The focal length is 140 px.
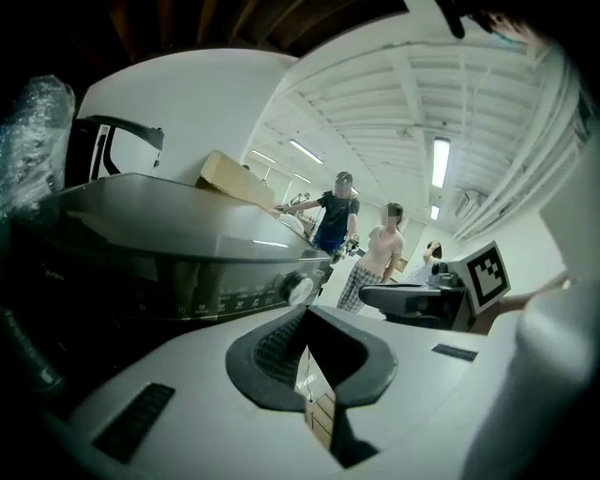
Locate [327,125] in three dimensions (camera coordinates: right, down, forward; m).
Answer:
(0.488, -2.157, 2.228)

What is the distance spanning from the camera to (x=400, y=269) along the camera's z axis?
4.93 metres

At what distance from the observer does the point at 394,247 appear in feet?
3.89

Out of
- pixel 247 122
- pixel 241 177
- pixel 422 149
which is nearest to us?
pixel 241 177

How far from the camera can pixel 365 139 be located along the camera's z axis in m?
2.25

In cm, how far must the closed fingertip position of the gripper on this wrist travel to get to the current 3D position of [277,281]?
12.7

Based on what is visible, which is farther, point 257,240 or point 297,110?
point 297,110

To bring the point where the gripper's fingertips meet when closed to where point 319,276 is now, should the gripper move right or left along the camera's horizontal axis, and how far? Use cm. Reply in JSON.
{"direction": "right", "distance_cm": 3.2}

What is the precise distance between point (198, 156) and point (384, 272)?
2.11m

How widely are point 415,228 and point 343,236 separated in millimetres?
4990

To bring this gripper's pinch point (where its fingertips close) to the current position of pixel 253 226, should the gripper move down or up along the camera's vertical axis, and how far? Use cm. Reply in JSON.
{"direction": "up", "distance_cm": 8.4}

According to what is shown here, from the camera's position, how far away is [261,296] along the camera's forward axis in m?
0.21

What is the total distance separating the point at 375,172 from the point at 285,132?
266.0cm

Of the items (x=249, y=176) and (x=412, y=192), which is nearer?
(x=249, y=176)

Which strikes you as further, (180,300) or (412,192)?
(412,192)

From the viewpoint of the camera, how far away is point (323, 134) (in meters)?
2.68

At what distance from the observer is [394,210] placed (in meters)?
1.17

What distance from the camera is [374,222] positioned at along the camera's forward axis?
534.3cm

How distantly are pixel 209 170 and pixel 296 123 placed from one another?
289.8 cm

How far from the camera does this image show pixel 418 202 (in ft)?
11.92

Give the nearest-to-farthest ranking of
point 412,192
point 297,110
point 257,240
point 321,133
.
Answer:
point 257,240, point 297,110, point 321,133, point 412,192

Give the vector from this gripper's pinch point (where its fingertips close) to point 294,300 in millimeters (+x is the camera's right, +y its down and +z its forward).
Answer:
(-21, 64, 147)

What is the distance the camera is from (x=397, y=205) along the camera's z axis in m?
1.17

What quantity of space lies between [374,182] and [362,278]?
3.92 m

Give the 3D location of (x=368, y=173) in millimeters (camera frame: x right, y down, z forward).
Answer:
(1944, -1895, 3670)

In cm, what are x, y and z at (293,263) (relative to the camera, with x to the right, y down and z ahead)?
(-1.3, 4.3, 23.9)

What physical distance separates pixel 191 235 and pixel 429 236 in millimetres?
6424
